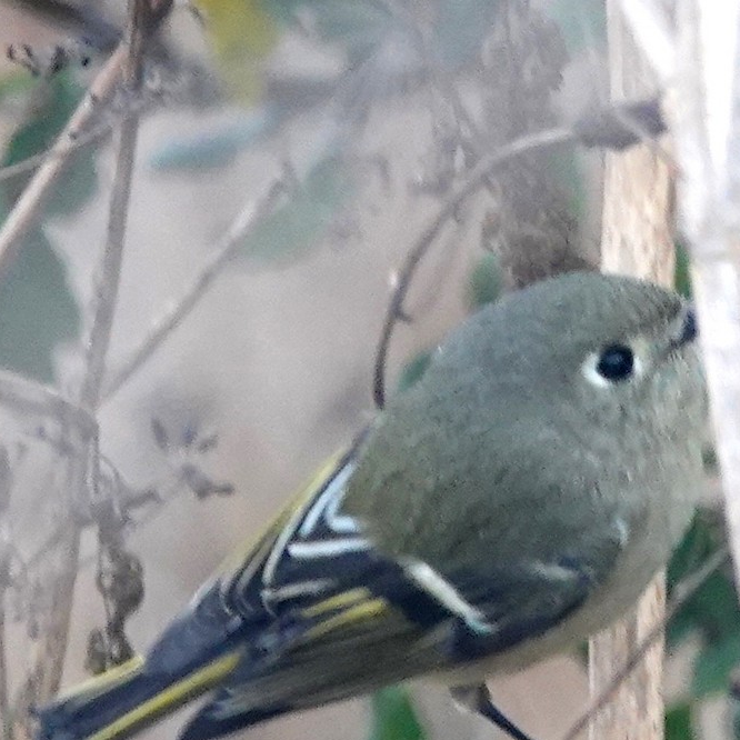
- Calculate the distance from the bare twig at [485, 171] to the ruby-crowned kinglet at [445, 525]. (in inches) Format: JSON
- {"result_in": 2.9}
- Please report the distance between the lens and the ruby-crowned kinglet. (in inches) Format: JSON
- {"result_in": 15.9}
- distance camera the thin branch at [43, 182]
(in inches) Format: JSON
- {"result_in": 14.4}
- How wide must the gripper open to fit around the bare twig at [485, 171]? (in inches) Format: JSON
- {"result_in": 0.1}
